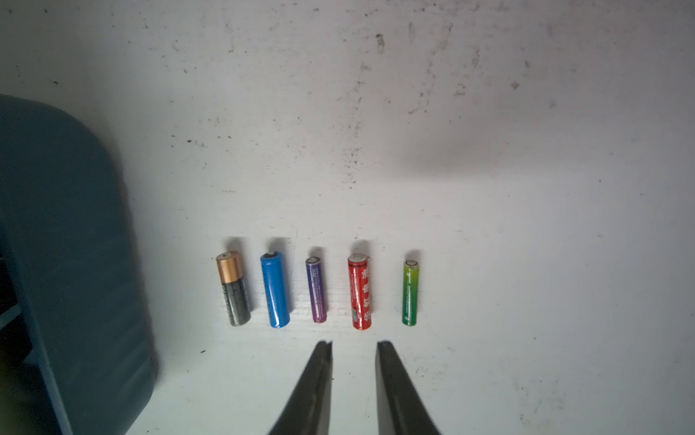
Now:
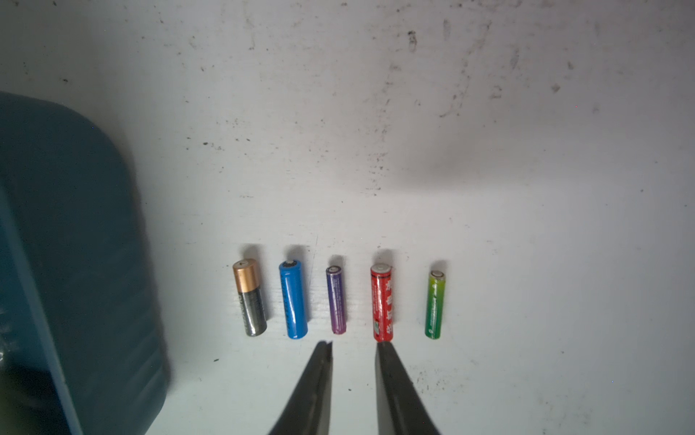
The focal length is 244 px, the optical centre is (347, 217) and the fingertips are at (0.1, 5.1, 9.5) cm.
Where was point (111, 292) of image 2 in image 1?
[97, 283]
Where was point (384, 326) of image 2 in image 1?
[362, 314]
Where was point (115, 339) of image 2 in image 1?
[101, 329]
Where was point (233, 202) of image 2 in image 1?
[216, 196]
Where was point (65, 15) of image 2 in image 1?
[56, 22]
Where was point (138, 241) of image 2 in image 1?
[125, 236]
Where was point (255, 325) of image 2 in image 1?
[238, 315]
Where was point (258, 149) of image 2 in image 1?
[239, 145]
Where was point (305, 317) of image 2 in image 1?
[287, 307]
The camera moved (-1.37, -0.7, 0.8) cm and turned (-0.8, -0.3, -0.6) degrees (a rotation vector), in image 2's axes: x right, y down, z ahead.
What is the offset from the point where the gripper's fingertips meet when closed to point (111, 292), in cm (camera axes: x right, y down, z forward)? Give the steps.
Same point in image 1: (97, 283)
Lens distortion: small
Without the rotation = (97, 283) rotated by (0.8, 0.3, 0.6) degrees = (100, 276)
Shift in y = 276 - 292 = -16 px
Pixels from centre = 276 - 217 = 59 px
Depth = (focal length * move down - pixels from centre * move ahead) / shift = (244 * (-0.7) - 59 * 0.8) / (-16) = (-170.8 - 47.2) / (-16) = -218 / (-16) = 13.6 cm
Right of the camera ≈ -13.2 cm
Down from the camera ≈ 3.9 cm
From the fingertips = (right, down, depth) - fingertips = (-13.2, 3.9, 13.6) - (0.1, 5.1, 9.5) = (-13.3, -1.2, 4.1) cm
Between the fingers? no
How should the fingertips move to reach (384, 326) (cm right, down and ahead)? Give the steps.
Same point in image 1: (362, 314)
Lens distortion: small
Without the rotation = (362, 314) rotated by (0.8, 0.3, 0.6) degrees = (362, 310)
Shift in x = 362 - 384 = -22 px
Pixels from centre = 362 - 347 = 15 px
Depth = (focal length * move right - pixels from centre * move ahead) / shift = (244 * (-1.37) - 15 * 0.8) / (-22) = (-334.28 - 12) / (-22) = -346.28 / (-22) = 15.7 cm
Right of the camera ≈ 2.4 cm
Down from the camera ≈ 6.6 cm
From the fingertips = (right, down, depth) - fingertips = (2.4, 6.6, 15.7) - (0.1, 5.1, 9.5) = (2.3, 1.5, 6.2) cm
Between the fingers? no
